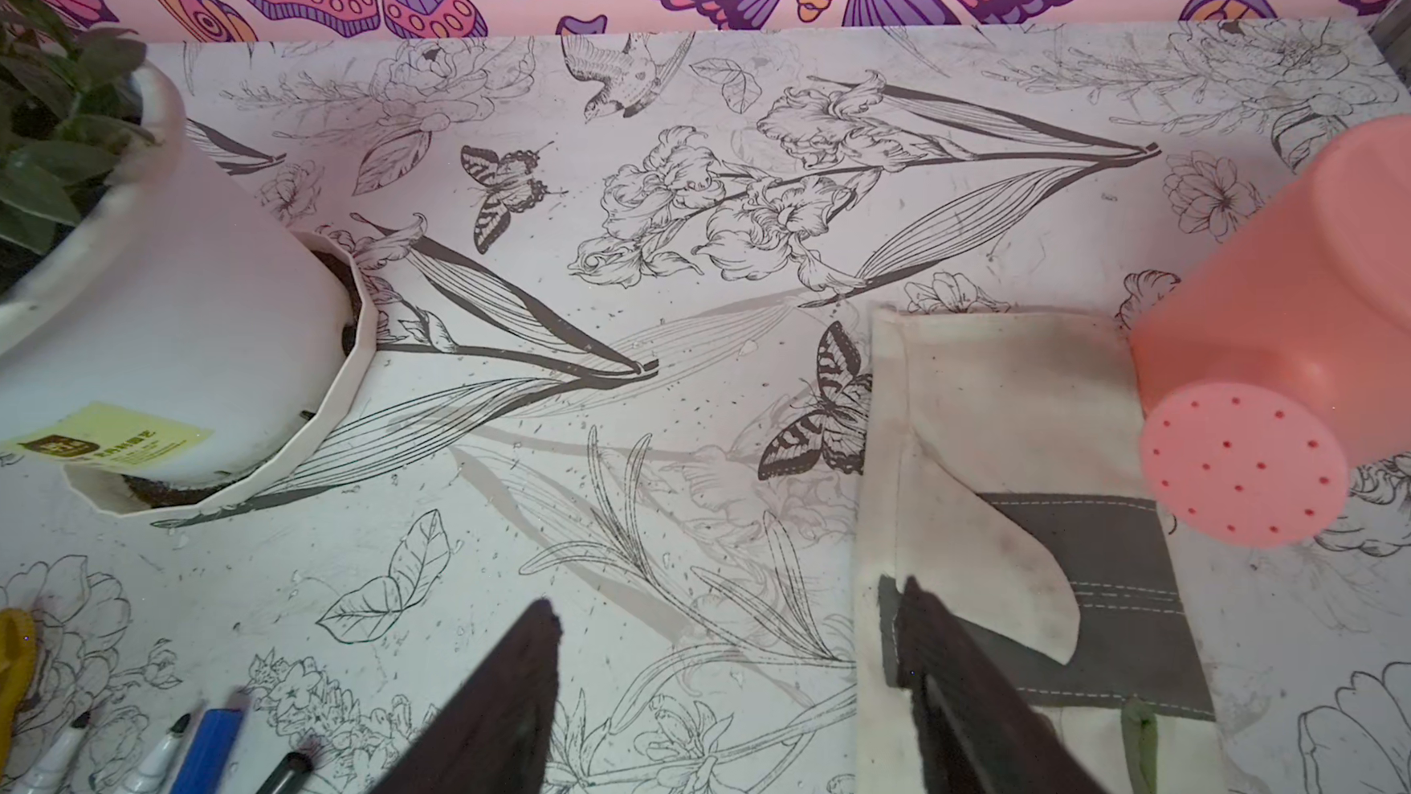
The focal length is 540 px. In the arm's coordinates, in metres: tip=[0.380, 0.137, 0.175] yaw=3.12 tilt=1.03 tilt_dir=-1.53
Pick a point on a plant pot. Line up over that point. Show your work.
Plant pot: at (157, 358)
Spot straight below the gripper: (767, 658)
Gap right in the picture: about -0.239 m
Gap up in the picture: about 0.099 m
Picture right, in the arm's axes = (cos(yaw), sin(yaw)) = (cos(3.12), sin(3.12)) = (-1.000, 0.022)
Picture up, in the arm's axes = (-sin(yaw), cos(yaw)) = (-0.022, -1.000)
Move = gap right * picture right + gap up * picture up = -0.239 * (-1.000, 0.022) + 0.099 * (-0.022, -1.000) = (0.237, -0.104) m
New position = tip + move = (0.380, 0.137) + (0.237, -0.104) = (0.617, 0.033) m
Distance to move = sqrt(0.237^2 + (-0.104)^2) = 0.259 m
Already lined up (within 0.02 m)? 0.259 >= 0.02, so no
